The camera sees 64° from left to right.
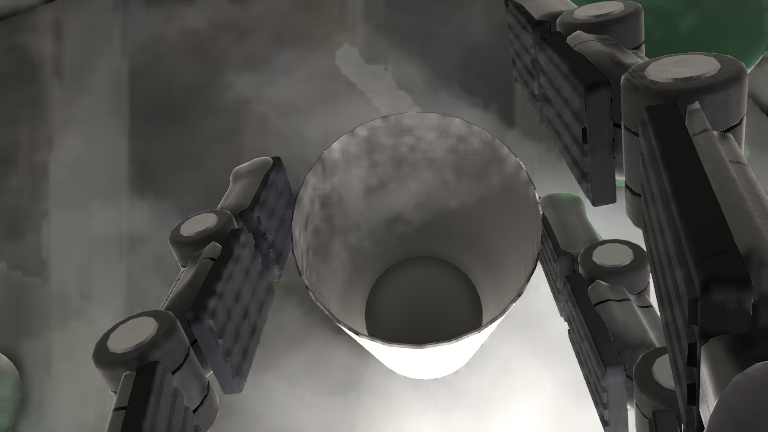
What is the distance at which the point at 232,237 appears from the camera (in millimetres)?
129

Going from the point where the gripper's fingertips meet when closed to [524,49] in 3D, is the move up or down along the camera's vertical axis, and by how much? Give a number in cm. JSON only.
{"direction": "up", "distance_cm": 3.0}

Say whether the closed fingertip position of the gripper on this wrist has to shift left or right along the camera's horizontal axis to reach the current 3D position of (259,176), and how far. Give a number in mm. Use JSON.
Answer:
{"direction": "left", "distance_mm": 36}

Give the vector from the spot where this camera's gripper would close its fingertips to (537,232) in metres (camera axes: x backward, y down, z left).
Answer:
(-0.008, 0.008, -0.034)

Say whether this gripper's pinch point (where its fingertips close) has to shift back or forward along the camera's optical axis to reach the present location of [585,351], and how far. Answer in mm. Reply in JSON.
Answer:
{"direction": "back", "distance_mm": 23}

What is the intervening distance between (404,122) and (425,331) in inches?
3.35

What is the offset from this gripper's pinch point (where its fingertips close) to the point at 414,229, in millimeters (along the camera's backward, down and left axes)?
(-75, 9, -6)

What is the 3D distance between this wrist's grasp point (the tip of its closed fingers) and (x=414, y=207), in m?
0.064

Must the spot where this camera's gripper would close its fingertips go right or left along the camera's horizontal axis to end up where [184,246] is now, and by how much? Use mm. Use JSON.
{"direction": "left", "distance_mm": 47}

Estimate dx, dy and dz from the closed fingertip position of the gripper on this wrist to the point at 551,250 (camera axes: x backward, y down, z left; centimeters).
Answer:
(-0.1, 1.2, -3.5)

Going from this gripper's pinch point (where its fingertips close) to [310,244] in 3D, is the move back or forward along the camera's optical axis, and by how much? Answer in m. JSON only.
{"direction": "forward", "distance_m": 0.025}

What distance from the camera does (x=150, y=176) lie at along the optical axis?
29.7 centimetres

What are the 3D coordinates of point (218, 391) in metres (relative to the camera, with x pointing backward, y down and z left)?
(-0.247, 0.071, 0.067)

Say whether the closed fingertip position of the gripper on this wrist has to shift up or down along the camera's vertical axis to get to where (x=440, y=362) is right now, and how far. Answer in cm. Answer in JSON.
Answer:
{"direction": "down", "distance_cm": 4.6}

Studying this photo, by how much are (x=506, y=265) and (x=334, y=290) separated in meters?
0.054

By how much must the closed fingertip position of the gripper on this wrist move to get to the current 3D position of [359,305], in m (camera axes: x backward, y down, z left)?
(-0.075, 0.036, 0.014)

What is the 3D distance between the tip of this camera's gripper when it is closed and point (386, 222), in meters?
0.067

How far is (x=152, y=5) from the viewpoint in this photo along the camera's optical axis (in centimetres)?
35.0

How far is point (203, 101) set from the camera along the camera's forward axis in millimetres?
315

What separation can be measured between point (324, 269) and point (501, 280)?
5.7cm
